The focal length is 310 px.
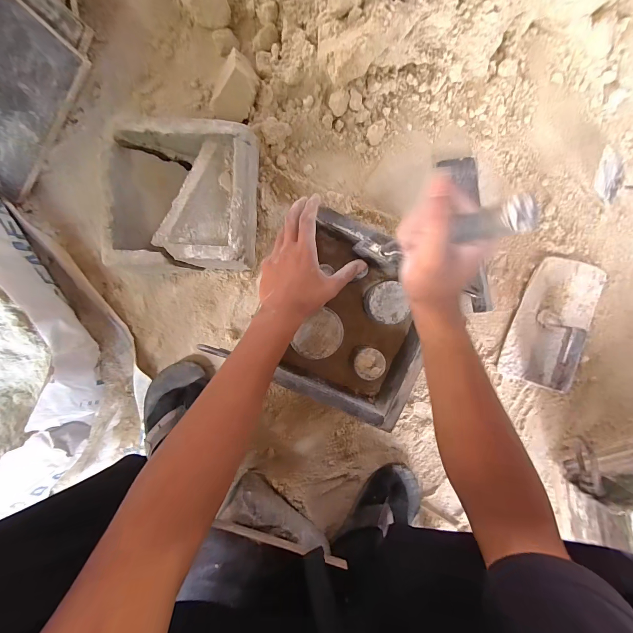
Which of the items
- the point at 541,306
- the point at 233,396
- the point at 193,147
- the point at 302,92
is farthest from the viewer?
the point at 541,306

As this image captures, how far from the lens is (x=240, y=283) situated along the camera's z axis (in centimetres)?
52.0

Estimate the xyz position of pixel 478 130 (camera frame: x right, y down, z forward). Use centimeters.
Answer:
(27.4, -31.5, 51.7)

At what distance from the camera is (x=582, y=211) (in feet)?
1.774

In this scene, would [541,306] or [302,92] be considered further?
[541,306]

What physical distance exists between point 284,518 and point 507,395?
0.452m

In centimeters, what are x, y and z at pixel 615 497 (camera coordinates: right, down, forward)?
(46.8, 28.2, 47.8)

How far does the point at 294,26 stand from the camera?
465 mm

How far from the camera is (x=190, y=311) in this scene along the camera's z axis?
528 millimetres

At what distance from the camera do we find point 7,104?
1.422 ft

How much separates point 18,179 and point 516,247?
0.832m

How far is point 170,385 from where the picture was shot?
52.1 centimetres

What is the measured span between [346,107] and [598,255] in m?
0.510

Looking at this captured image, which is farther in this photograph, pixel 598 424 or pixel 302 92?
pixel 598 424

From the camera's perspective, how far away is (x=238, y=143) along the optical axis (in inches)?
16.48

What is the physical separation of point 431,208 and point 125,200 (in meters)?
0.422

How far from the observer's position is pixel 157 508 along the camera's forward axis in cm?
21.2

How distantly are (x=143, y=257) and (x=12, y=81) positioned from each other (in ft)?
0.986

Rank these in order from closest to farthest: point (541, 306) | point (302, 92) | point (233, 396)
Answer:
point (233, 396) → point (302, 92) → point (541, 306)

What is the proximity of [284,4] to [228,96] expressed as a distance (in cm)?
17.7

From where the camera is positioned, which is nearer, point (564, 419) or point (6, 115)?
point (6, 115)

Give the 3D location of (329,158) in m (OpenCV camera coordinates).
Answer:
(0.022, -0.265, 0.512)

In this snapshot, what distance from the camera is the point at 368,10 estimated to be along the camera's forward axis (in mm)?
413
